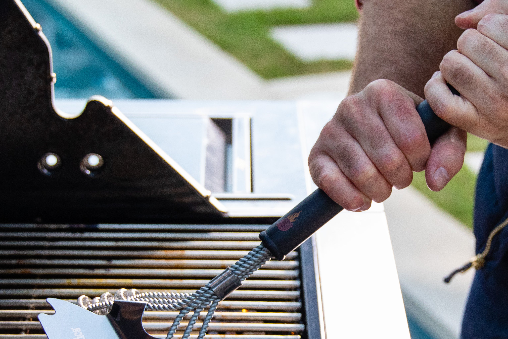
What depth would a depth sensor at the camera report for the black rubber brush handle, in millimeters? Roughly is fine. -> The distance from the camera to the black rubber brush handle is 882 mm.
